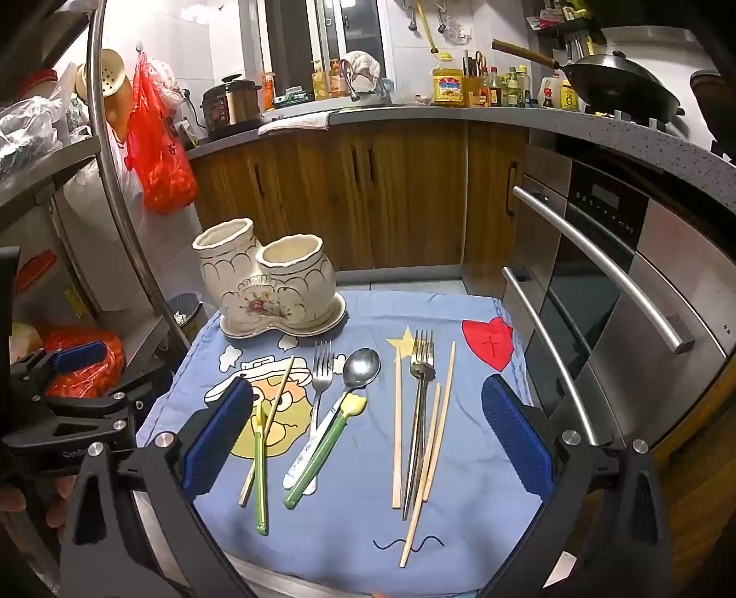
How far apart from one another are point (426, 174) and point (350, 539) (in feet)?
3.716

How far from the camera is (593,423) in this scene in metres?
0.317

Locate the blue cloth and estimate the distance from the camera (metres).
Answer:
(459, 506), 0.181 metres

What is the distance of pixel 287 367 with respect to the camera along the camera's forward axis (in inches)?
13.02

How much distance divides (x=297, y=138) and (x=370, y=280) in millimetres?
729

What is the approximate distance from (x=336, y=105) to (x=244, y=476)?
1.668 m

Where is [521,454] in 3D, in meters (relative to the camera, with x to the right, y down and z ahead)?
(0.052, 0.050, 0.072)

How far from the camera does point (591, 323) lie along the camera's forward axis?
0.358 meters

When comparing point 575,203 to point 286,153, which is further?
point 286,153

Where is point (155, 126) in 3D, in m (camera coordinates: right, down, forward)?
(-0.704, -0.590, 0.613)

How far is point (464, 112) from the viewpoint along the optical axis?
31.69 inches

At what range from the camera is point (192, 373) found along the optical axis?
33.1 cm

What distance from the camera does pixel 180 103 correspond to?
695 millimetres

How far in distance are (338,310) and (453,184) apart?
0.910 meters

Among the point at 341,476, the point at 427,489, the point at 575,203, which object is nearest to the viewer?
the point at 427,489

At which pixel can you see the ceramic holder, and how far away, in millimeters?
[271,285], 319 millimeters

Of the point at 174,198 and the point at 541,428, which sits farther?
the point at 174,198

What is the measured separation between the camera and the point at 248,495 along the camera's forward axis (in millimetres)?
203

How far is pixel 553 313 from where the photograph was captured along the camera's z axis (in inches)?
19.45
